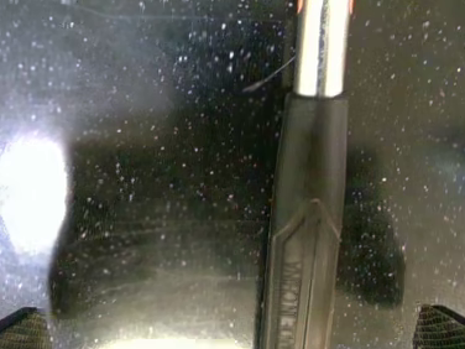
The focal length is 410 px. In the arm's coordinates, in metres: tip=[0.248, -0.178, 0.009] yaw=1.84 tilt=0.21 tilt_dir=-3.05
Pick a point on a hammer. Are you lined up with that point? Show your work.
Hammer: at (303, 235)
Where the gripper would land: (233, 308)
Gap right in the image: about 0.015 m
Gap up in the image: about 0.023 m
Image right, in the arm's axes = (cos(yaw), sin(yaw)) = (cos(1.84), sin(1.84)) = (-0.266, 0.964)
Image up, in the arm's axes = (-sin(yaw), cos(yaw)) = (-0.964, -0.266)
Move = gap right * image right + gap up * image up = 0.015 * (-0.266, 0.964) + 0.023 * (-0.964, -0.266) = (-0.026, 0.008) m
New position = tip + move = (0.248, -0.178) + (-0.026, 0.008) = (0.222, -0.170) m
Distance to move = sqrt((-0.026)^2 + 0.008^2) = 0.027 m
Lined up (within 0.02 m)? 0.027 >= 0.02, so no
